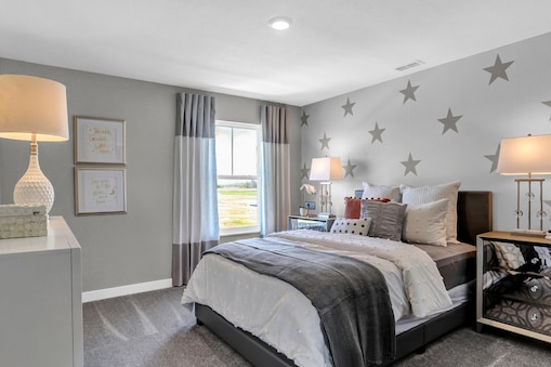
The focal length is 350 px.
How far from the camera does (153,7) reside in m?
2.37

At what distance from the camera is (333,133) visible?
15.4ft

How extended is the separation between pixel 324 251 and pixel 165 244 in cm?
234

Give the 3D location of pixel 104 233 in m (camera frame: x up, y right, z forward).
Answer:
(-0.53, -1.81, 3.79)

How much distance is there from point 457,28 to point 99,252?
3925 millimetres

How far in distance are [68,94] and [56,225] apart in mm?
2373

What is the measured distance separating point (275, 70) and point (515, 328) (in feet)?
10.0

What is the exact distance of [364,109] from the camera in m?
4.26

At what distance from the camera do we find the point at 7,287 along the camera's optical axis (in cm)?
100

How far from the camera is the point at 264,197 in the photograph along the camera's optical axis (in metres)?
4.80

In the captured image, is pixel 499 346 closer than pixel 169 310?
Yes

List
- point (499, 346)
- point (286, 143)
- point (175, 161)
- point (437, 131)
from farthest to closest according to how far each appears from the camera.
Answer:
point (286, 143)
point (175, 161)
point (437, 131)
point (499, 346)

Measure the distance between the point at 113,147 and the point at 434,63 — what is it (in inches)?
134

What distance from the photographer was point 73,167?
12.0 ft

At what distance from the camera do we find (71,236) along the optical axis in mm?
1343

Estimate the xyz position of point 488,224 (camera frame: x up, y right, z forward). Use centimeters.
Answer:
(-37, 189, 302)

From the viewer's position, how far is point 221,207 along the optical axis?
4.66 m

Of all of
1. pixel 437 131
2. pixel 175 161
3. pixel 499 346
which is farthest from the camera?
pixel 175 161

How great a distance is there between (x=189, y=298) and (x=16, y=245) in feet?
6.32

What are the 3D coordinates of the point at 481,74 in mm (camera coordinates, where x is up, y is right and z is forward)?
(995, 1877, 3134)

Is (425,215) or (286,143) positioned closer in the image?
(425,215)

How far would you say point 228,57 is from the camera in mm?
3286
